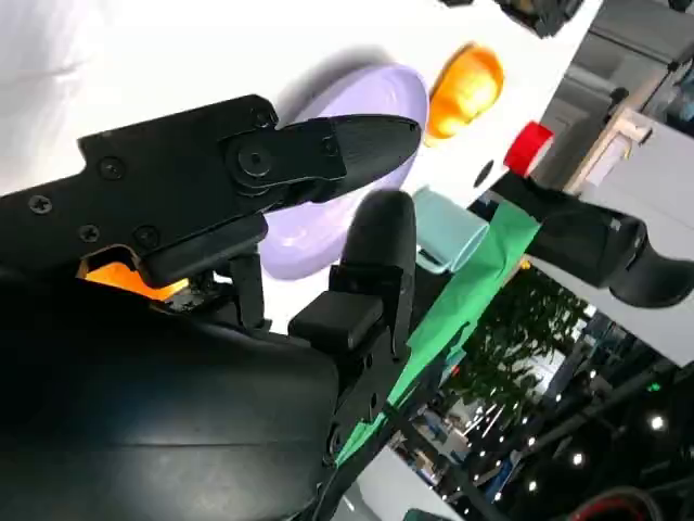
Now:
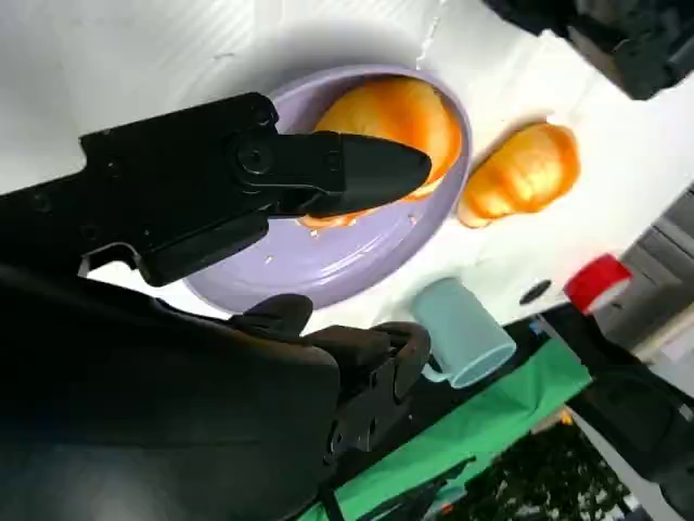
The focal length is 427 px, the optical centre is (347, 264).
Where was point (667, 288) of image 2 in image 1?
[577, 123]
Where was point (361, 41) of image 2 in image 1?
[347, 52]
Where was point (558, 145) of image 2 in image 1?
[487, 65]
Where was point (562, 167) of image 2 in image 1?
[494, 82]
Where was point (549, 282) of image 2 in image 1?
[492, 161]
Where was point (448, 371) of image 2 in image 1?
[446, 262]
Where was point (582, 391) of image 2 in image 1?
[534, 237]
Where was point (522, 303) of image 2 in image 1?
[475, 186]
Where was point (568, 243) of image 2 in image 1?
[501, 126]
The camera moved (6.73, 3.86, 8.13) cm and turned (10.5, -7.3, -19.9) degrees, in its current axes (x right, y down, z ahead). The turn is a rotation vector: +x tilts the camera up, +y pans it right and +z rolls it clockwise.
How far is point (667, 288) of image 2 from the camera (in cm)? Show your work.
Same point in image 1: (577, 123)
Lens distortion: small
Corrected for the turn = (577, 123) rotated by (-10.5, 7.3, 19.9) degrees = (668, 296)
Parallax in y = 296 - 288 = 8 px, too small to triangulate
Depth ~ 178.9 cm
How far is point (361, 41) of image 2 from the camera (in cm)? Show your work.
Same point in image 1: (347, 52)
Lens distortion: small
Corrected for the turn = (347, 52) rotated by (-10.5, 7.3, 19.9) degrees = (455, 159)
Parallax in y = 159 - 41 = 118 px
Pixels from centre = 159 - 264 = -105 px
Depth = (focal length * move down - pixels from centre * move ahead) / parallax = (427 * 3.86 - (-105) * 8.13) / 118 = (1648.22 - (-853.65)) / 118 = 2501.87 / 118 = 21.2 cm
